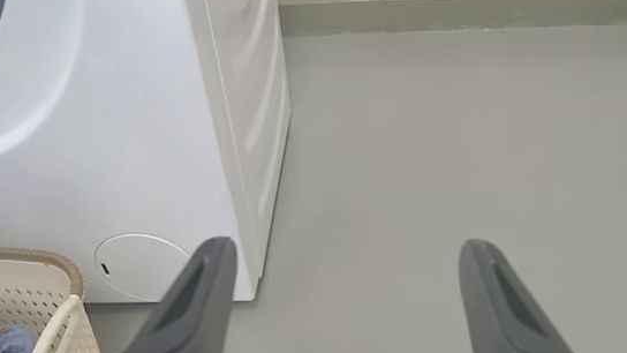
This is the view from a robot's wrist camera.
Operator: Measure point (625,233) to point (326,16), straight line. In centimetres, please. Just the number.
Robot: 69.2
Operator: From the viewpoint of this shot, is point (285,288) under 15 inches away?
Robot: no
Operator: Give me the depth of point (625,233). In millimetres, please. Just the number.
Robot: 670
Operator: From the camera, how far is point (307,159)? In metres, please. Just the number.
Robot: 0.837
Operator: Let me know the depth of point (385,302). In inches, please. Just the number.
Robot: 24.5
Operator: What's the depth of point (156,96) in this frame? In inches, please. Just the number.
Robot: 18.1
